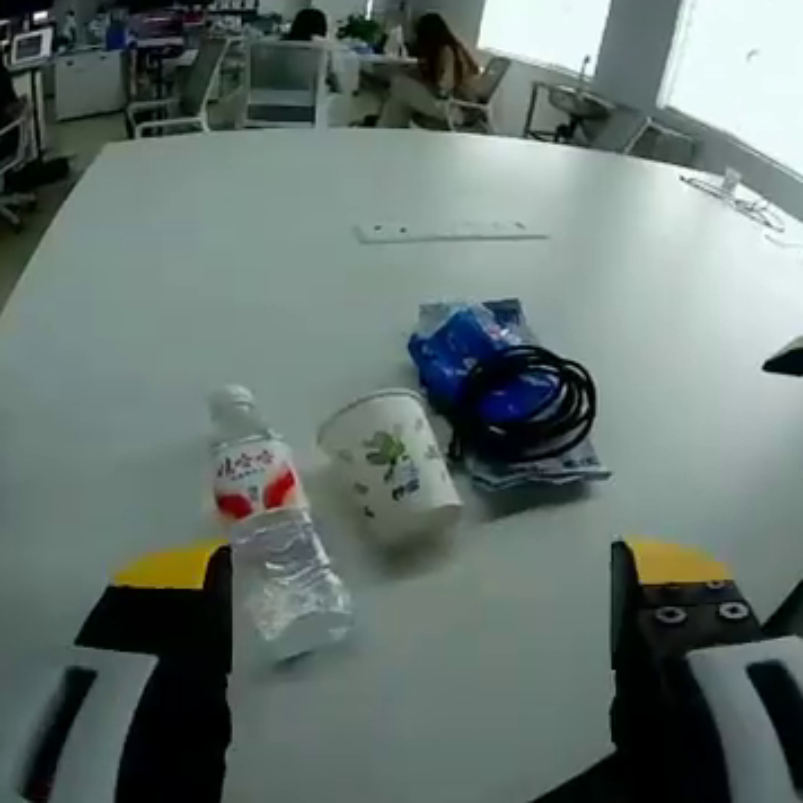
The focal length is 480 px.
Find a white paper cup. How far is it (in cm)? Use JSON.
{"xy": [380, 445], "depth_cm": 26.6}
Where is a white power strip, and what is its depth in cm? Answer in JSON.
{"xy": [371, 231], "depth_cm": 60.9}
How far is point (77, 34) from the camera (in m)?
3.531
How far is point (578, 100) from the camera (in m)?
2.768
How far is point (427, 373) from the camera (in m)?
0.380
